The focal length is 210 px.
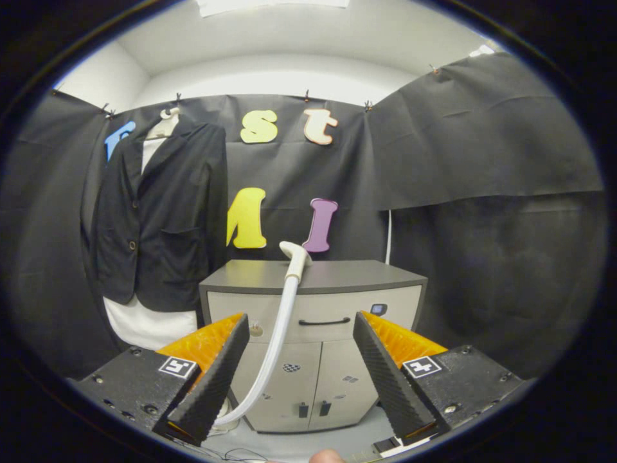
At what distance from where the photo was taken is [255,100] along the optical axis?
0.904 meters

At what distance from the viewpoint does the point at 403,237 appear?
942mm

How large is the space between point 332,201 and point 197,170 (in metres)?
0.668

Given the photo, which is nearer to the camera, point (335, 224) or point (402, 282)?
point (402, 282)

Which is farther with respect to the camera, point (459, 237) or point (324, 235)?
point (324, 235)

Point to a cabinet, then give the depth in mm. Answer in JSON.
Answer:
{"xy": [337, 283], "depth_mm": 458}

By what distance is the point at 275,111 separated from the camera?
93.6 centimetres

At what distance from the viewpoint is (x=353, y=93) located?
3.339 ft

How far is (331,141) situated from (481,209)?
0.813 m

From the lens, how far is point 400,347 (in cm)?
8.8

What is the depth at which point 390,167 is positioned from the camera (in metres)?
0.932

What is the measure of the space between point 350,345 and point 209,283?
37.4 cm

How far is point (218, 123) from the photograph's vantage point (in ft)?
2.845

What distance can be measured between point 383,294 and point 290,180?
2.369ft

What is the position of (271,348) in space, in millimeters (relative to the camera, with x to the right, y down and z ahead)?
(-59, 218, 281)

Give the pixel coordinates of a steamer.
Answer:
(293, 257)

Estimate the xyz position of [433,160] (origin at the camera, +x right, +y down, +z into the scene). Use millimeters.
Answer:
(525, -343, 702)

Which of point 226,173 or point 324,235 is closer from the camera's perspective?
point 226,173

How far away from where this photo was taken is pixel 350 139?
3.302 ft
